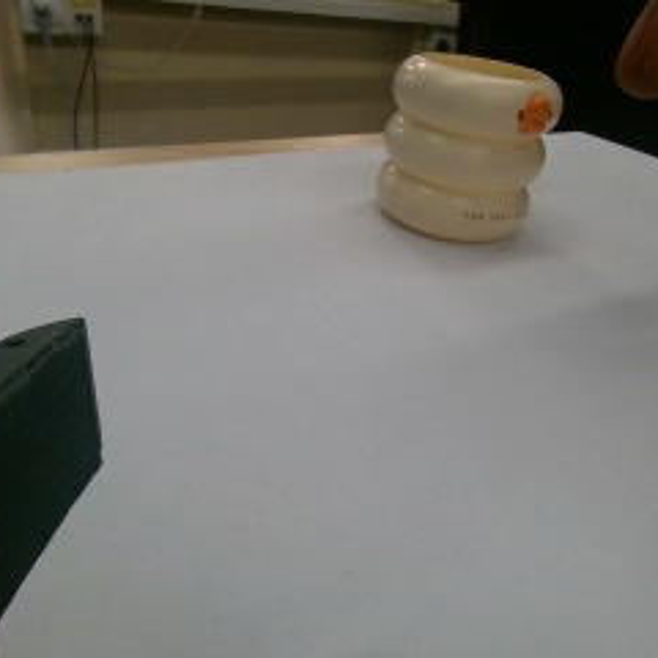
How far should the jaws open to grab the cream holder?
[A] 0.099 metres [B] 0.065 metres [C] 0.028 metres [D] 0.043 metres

[A]

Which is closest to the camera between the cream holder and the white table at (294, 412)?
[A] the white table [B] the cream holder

[A]

